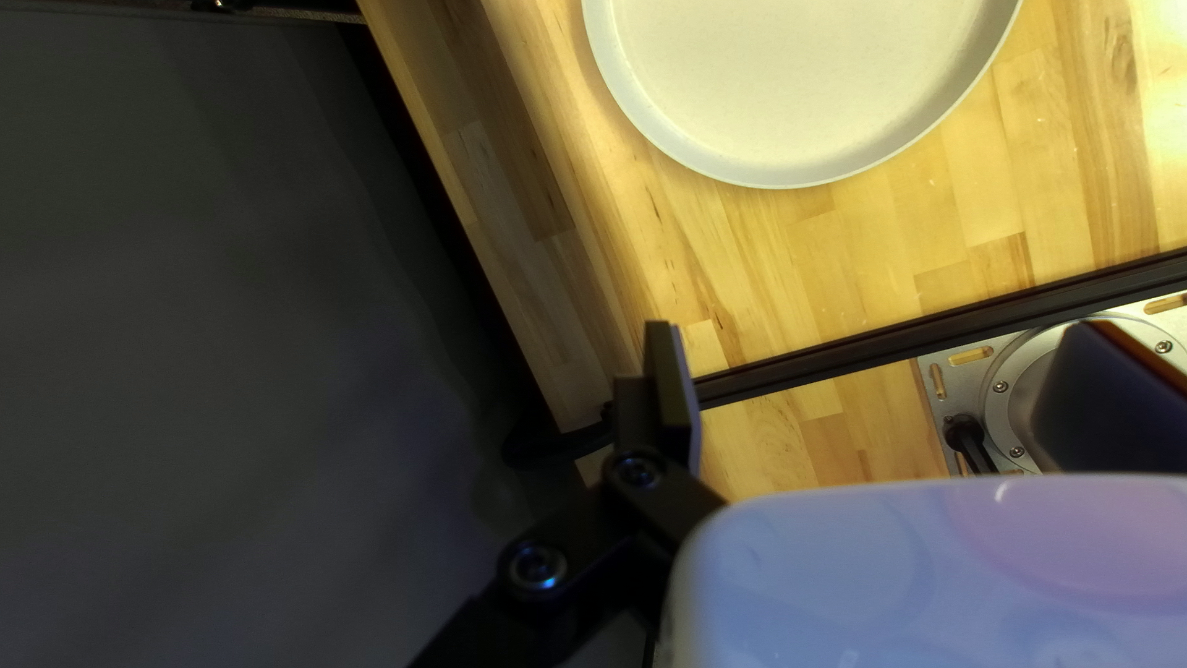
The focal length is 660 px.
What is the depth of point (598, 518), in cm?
10.1
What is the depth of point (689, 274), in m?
0.480
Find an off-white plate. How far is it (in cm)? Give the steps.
Location: (781, 91)
Opposite edges: (612, 94), (965, 94)
Span in pixels = 965 - 612 = 353 px
Real span ≈ 21.4 cm
Distance from the camera = focal length × real span / span in pixels = 660 × 21.4 / 353 = 40.0 cm
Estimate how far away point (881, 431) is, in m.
0.500
